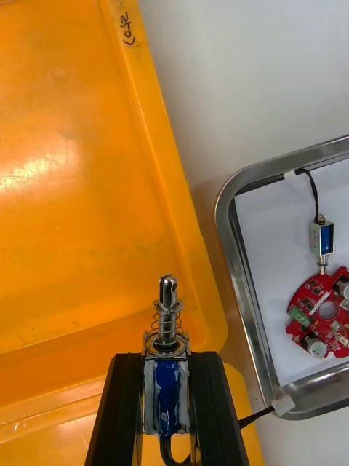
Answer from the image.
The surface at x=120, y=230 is 0.000 m above the work surface.
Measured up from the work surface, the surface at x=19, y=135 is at 0.000 m.
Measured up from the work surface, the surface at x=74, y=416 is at 0.065 m.
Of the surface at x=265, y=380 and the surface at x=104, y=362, the surface at x=104, y=362 is higher.
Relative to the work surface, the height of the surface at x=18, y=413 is 0.065 m.
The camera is 0.248 m above the work surface.
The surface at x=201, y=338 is 0.064 m above the work surface.
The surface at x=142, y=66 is 0.067 m above the work surface.
